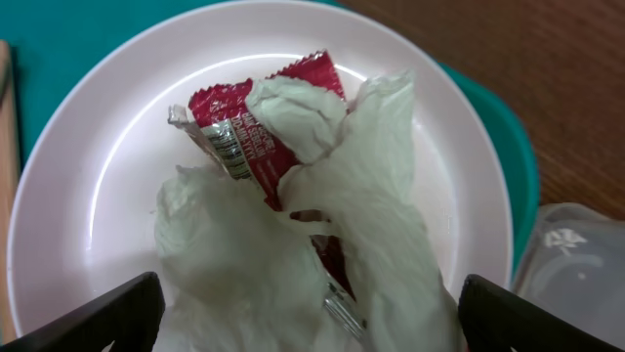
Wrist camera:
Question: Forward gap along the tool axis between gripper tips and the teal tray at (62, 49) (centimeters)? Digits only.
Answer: 6.8

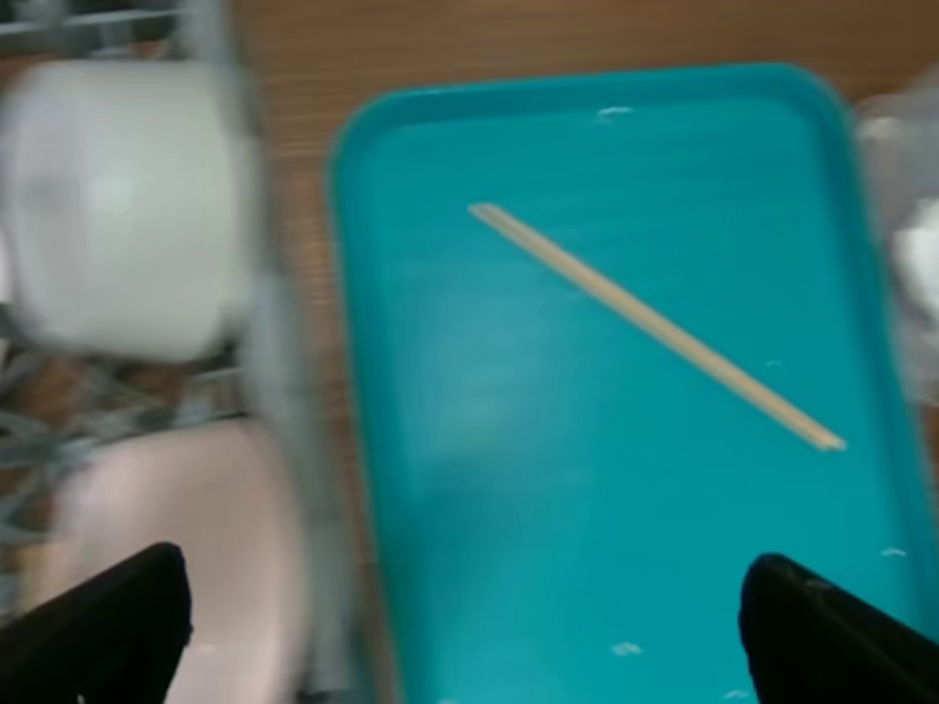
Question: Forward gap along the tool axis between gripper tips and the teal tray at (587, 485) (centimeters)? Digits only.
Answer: 20.2

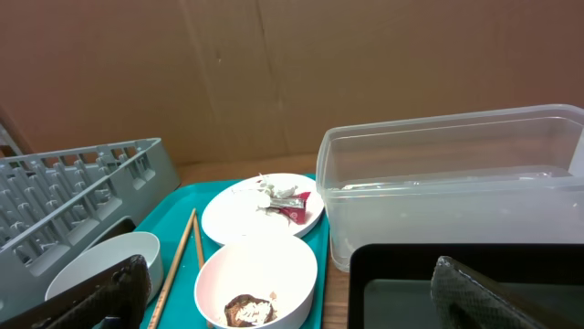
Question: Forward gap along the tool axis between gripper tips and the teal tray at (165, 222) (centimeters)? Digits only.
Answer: 32.9

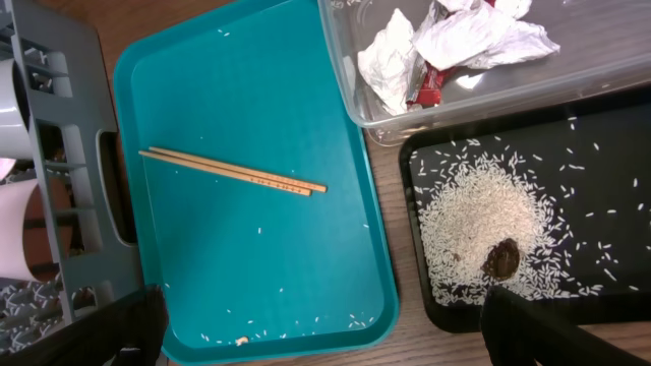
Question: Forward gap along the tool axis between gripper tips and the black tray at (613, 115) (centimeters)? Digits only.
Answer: 22.9

